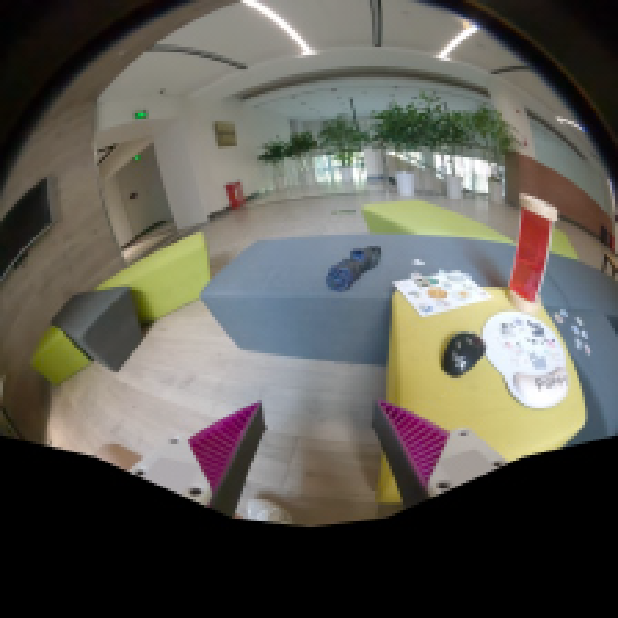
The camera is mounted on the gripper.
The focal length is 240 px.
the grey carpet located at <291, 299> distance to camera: 0.707m
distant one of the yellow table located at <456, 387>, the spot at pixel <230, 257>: the spot at pixel <230, 257>
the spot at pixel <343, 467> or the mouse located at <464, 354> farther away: the spot at pixel <343, 467>
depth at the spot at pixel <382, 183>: 4.714m
